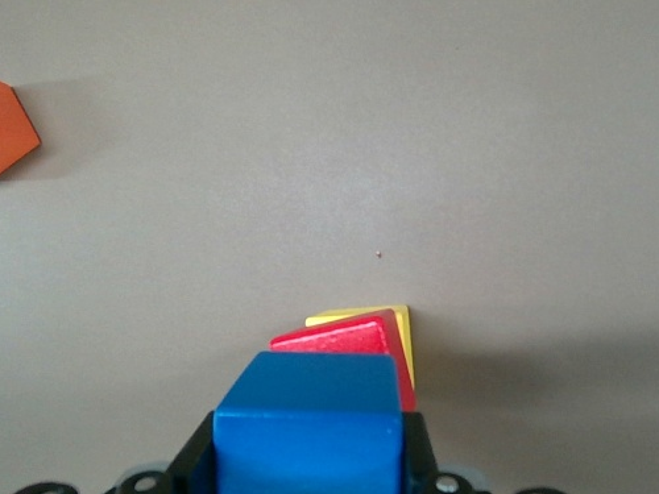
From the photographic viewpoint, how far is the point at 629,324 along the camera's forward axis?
0.890 ft

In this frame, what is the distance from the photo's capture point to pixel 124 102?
1.129 ft

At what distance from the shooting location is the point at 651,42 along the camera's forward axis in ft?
0.897

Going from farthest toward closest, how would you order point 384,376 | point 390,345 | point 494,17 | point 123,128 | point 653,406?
1. point 123,128
2. point 494,17
3. point 653,406
4. point 390,345
5. point 384,376

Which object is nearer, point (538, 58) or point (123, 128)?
point (538, 58)

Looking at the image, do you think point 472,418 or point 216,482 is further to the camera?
point 472,418

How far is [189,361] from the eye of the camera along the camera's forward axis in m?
0.328

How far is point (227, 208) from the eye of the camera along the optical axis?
32.5 cm

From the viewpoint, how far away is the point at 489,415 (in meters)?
0.286

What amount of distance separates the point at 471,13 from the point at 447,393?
0.222 metres

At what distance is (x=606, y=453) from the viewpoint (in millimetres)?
272

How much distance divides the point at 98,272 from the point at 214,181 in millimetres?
101

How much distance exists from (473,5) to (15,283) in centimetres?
35.0

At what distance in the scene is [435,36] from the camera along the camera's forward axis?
0.300m

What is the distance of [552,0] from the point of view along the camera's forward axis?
0.286m

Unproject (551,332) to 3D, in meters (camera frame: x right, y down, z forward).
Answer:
(0.125, 0.048, 0.280)

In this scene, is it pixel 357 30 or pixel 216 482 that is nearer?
pixel 216 482

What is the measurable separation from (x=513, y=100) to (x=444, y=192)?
65 millimetres

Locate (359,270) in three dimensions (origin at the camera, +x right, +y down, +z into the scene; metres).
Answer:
(0.018, 0.014, 0.305)

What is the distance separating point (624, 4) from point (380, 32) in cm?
13.7

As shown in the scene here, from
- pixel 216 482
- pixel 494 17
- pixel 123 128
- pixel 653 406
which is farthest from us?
pixel 123 128

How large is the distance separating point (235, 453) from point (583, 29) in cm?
28.5

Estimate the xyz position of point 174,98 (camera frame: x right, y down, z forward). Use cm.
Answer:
(-10.0, -9.6, 33.6)
